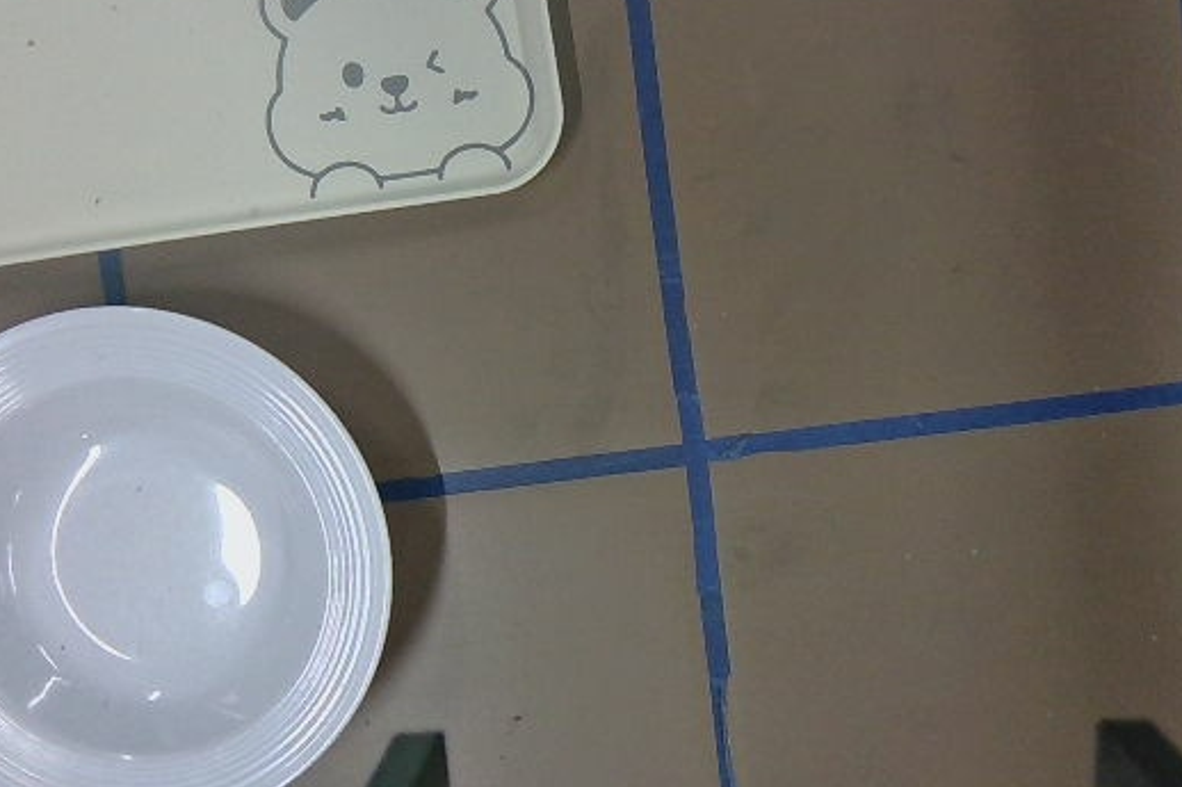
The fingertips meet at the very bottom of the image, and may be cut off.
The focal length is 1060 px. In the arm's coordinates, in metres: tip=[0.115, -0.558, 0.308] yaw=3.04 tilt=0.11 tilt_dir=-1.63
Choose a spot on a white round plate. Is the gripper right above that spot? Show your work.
White round plate: pixel (172, 573)
Spot straight below the gripper: (720, 497)
Gap right in the image ≈ -0.244 m
Gap up in the image ≈ -0.030 m
Image right, in the arm's axes = (cos(yaw), sin(yaw)) = (cos(3.04), sin(3.04)) = (-0.995, 0.101)
Image up, in the arm's axes = (-sin(yaw), cos(yaw)) = (-0.101, -0.995)
Move = gap right × image right + gap up × image up = -0.244 × (-0.995, 0.101) + (-0.030) × (-0.101, -0.995) = (0.246, 0.005) m
Target = tip + move = (0.115, -0.558) + (0.246, 0.005) = (0.361, -0.553) m
Length of the move = √(0.246² + 0.005²) = 0.246 m
Lined up (within 0.02 m)? 0.246 ≥ 0.02, so no
